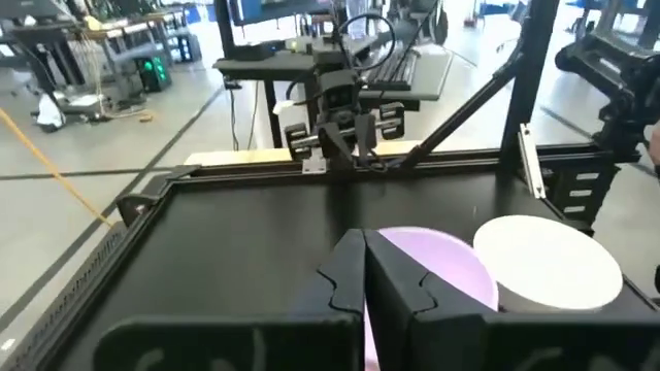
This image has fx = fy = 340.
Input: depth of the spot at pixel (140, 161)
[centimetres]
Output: 296
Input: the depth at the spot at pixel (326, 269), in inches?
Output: 3
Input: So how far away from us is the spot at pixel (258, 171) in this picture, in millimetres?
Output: 760
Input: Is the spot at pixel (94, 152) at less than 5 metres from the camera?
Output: Yes.
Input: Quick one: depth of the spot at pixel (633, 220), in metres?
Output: 1.79
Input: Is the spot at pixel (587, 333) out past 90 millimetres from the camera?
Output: No.
